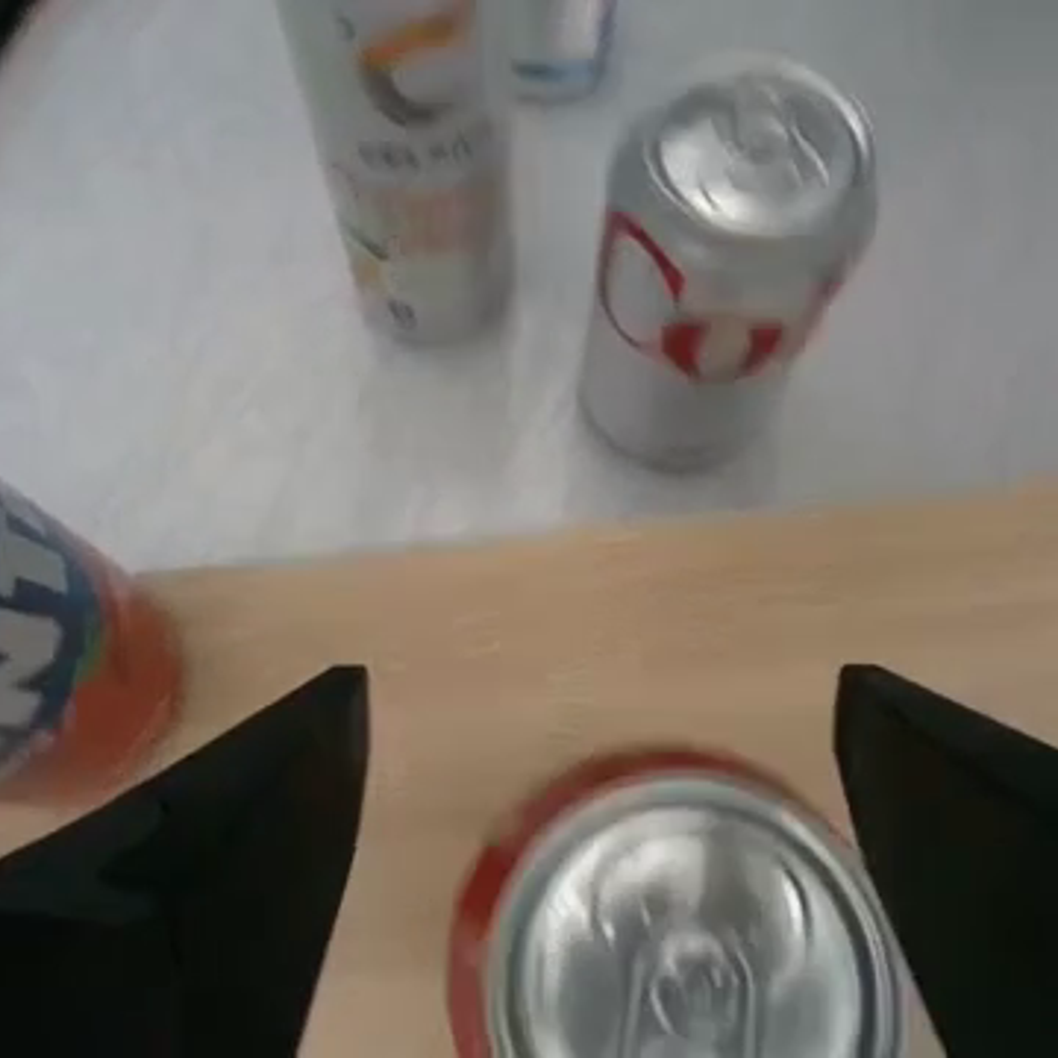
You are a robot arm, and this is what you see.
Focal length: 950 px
Which direction of camera yaw, left or right, would take the silver Coke can at (745, 180) farther from the middle of the image?
1: right
2: left
2

Taking error as where the robot ended minus where it should be, in image x increasing rightward: if it should be at the slim white can at (386, 54) but ended at the silver Coke can at (745, 180), is the error negative or positive?
1: positive
2: negative
1

